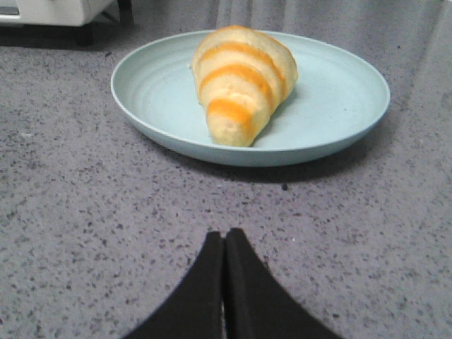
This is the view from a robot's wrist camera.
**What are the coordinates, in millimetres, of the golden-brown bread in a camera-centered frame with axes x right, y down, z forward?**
11, -59, 233

